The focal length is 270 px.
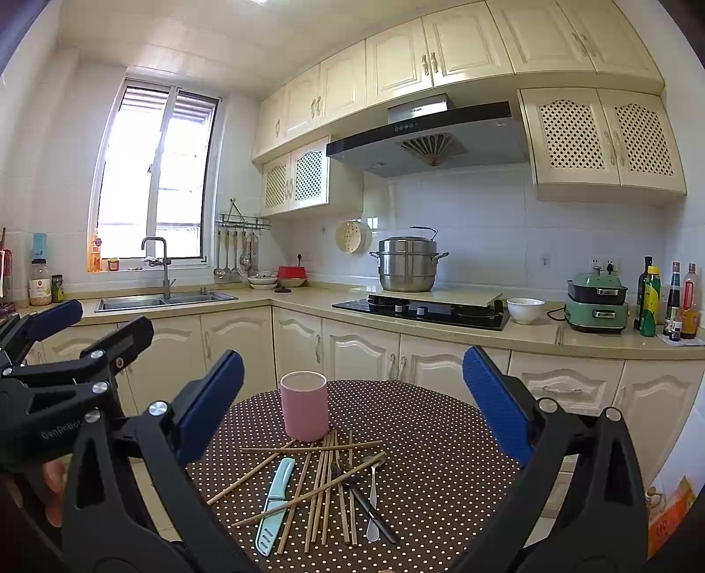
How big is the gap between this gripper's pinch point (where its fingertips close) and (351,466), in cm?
32.9

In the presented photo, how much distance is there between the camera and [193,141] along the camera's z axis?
5.212ft

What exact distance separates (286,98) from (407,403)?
1933 millimetres

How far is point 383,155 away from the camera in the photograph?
4.163 feet

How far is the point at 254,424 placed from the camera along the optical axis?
436 mm

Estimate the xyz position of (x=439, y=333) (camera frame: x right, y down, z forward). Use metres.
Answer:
(0.281, 0.201, 0.853)

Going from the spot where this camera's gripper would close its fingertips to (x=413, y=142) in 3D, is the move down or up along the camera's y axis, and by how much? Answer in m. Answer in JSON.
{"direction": "up", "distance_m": 0.637}

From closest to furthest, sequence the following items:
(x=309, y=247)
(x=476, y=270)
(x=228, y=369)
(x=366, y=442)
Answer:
(x=228, y=369)
(x=366, y=442)
(x=476, y=270)
(x=309, y=247)

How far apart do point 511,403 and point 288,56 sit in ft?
6.47

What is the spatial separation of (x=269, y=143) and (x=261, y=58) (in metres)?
0.64

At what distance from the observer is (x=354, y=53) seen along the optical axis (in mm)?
1190

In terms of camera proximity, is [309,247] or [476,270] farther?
[309,247]

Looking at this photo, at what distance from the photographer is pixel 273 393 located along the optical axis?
1.863ft

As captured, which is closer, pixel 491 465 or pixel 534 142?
pixel 491 465

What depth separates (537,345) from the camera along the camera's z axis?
64.1cm

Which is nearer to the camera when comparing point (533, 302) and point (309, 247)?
point (533, 302)

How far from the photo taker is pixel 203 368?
1.13 metres

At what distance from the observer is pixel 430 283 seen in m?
1.19

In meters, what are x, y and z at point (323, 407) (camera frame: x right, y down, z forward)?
(-0.052, 0.228, 0.418)

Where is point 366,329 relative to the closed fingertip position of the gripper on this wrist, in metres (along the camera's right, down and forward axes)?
(0.047, 0.184, 0.920)

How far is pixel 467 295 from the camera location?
1092 millimetres

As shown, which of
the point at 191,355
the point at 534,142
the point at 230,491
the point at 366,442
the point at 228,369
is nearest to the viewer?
the point at 228,369

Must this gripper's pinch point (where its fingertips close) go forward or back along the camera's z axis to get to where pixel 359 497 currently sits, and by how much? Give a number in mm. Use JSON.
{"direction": "forward", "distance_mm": 136}

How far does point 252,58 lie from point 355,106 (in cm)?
88.2

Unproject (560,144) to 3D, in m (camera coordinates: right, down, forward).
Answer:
(0.793, -0.493, 0.729)

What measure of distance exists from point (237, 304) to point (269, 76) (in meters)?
1.60

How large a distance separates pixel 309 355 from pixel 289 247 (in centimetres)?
114.5
